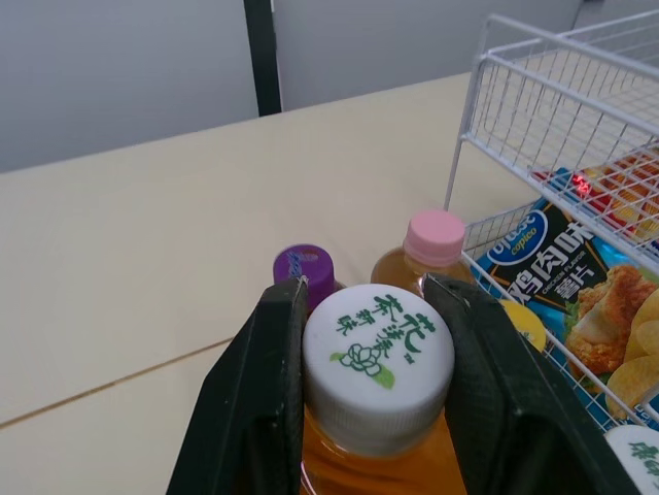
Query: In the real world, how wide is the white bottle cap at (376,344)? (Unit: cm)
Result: 2.7
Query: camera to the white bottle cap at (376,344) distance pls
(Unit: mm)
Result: 77
